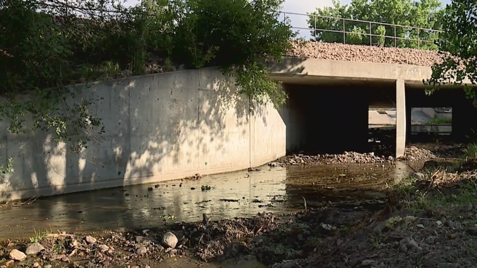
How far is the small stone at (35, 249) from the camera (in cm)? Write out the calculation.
Edges: (24, 252), (44, 247)
Actual size ≈ 24.5 cm
Apparent size = √((44 - 24)² + (252 - 247)²) = 21 px
Focal length ≈ 440 px
Depth = focal length × actual size / apparent size = 440 × 24.5 / 21 = 513.3 cm
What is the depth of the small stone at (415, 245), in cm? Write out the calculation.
Edges: (408, 239), (420, 250)
Actual size ≈ 13.6 cm
Apparent size = √((420 - 408)² + (250 - 239)²) = 16 px
Depth = focal length × actual size / apparent size = 440 × 13.6 / 16 = 374.0 cm
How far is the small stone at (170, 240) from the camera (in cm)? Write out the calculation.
Edges: (162, 235), (177, 243)
Actual size ≈ 21.0 cm
Apparent size = √((177 - 162)² + (243 - 235)²) = 17 px
Depth = focal length × actual size / apparent size = 440 × 21.0 / 17 = 543.5 cm
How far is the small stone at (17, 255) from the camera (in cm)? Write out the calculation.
Edges: (9, 251), (24, 259)
Actual size ≈ 20.1 cm
Apparent size = √((24 - 9)² + (259 - 251)²) = 17 px
Depth = focal length × actual size / apparent size = 440 × 20.1 / 17 = 520.2 cm
